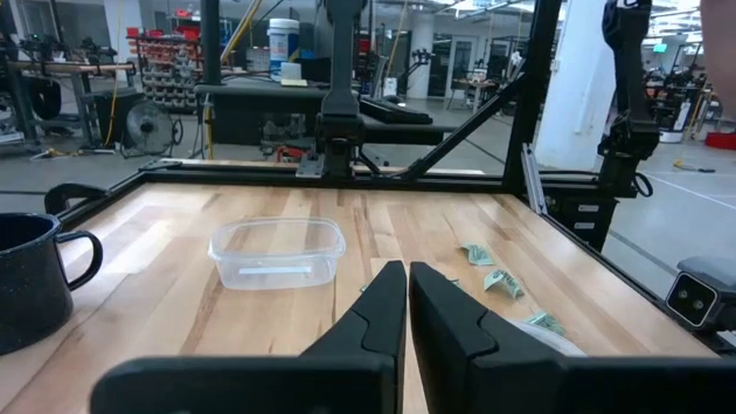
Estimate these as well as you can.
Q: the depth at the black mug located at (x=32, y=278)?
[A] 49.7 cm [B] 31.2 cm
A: B
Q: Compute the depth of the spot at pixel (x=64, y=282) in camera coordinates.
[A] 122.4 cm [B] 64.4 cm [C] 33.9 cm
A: C
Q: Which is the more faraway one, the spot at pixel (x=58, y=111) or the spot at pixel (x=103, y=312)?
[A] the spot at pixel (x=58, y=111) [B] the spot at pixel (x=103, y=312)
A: A
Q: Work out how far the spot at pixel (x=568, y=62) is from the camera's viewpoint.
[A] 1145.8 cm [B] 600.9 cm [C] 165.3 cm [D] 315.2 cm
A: D
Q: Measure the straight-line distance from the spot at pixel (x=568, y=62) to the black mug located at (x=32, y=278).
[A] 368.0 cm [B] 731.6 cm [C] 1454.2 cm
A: A
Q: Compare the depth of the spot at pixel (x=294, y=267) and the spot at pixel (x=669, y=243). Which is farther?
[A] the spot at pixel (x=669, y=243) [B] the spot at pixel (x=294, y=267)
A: A
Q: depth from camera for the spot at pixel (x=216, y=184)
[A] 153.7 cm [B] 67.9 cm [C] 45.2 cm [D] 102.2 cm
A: B
